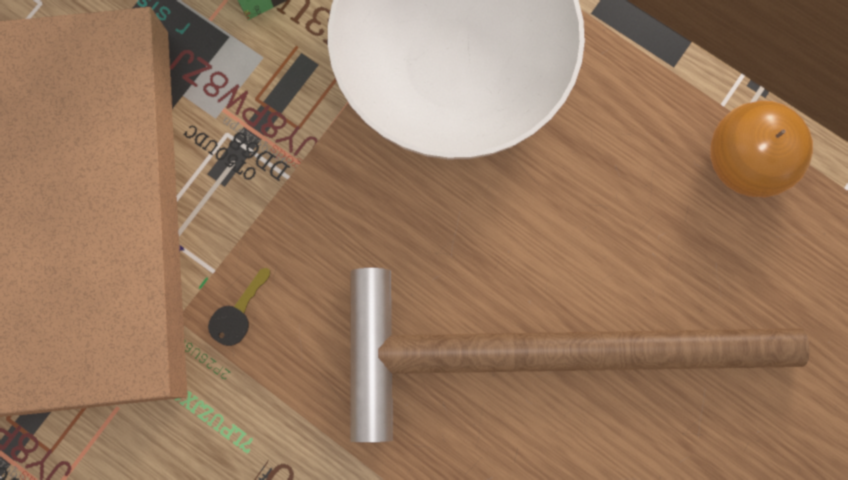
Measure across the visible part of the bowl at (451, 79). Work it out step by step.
Real span ≈ 15.3 cm
Opposite edges: (337, 79), (575, 79)
Span in the image = 575 - 337 = 238 px
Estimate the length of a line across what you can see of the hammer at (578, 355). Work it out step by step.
Real span ≈ 29.2 cm
Opposite edges: (350, 355), (808, 355)
Span in the image = 808 - 350 = 458 px
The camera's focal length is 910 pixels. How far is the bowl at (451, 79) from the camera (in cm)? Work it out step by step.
Distance = focal length · real span / span in the image = 910 · 15.3 / 238 = 58.5 cm
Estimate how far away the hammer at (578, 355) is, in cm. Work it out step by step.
Distance = focal length · real span / span in the image = 910 · 29.2 / 458 = 58.0 cm
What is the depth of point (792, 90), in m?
1.233
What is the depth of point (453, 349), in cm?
58.3
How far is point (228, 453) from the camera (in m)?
0.596
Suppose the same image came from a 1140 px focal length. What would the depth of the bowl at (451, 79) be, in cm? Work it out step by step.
Distance = focal length · real span / span in the image = 1140 · 15.3 / 238 = 73.3 cm
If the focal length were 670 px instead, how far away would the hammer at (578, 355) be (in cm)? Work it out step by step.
Distance = focal length · real span / span in the image = 670 · 29.2 / 458 = 42.7 cm
